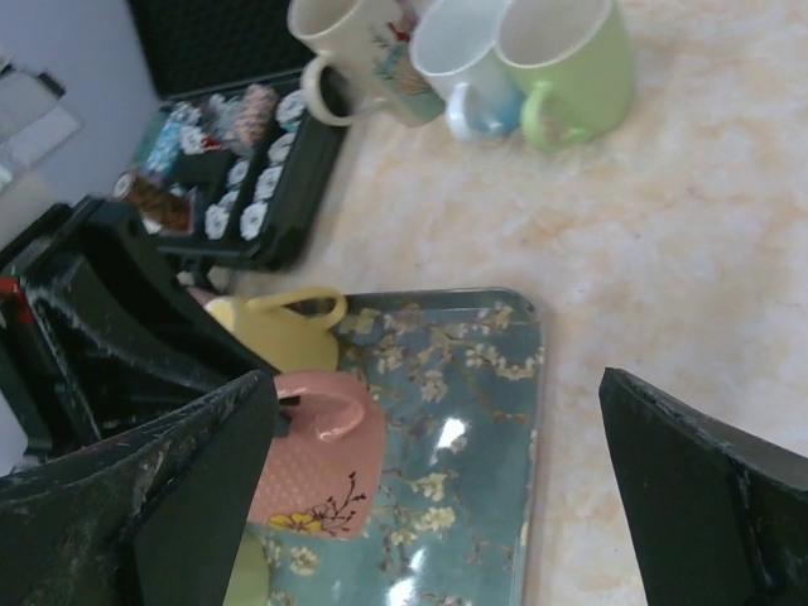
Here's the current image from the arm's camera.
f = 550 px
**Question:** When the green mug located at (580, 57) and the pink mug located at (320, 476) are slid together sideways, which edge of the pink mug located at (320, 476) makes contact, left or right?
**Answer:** Right.

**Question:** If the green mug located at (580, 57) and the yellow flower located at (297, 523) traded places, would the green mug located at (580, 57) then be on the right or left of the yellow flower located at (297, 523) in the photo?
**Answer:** Left.

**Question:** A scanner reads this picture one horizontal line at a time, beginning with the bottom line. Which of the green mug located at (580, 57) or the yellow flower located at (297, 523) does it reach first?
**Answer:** The yellow flower.

